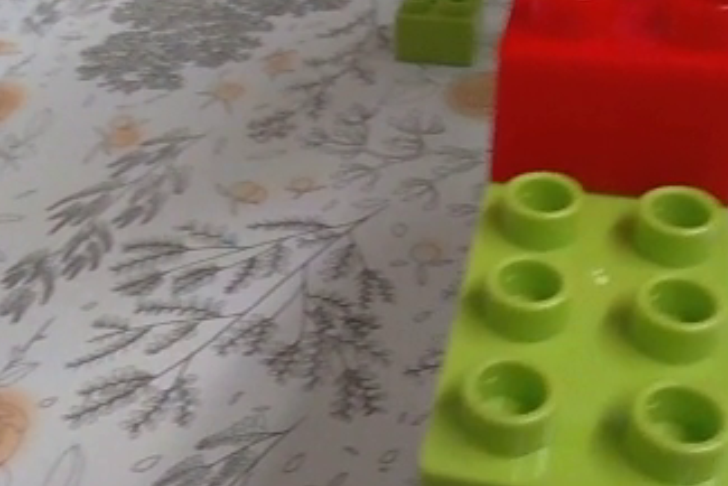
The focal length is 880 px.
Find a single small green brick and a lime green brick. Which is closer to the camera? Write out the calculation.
Single small green brick: pixel (442, 19), depth ≈ 33.8 cm
Lime green brick: pixel (601, 368), depth ≈ 9.0 cm
Compare the depths: 9.0 < 33.8
Closer to the camera: lime green brick
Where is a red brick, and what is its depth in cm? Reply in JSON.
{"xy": [635, 54], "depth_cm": 9.7}
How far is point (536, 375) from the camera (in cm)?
8.6
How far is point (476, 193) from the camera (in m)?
0.289
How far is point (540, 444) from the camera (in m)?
0.084
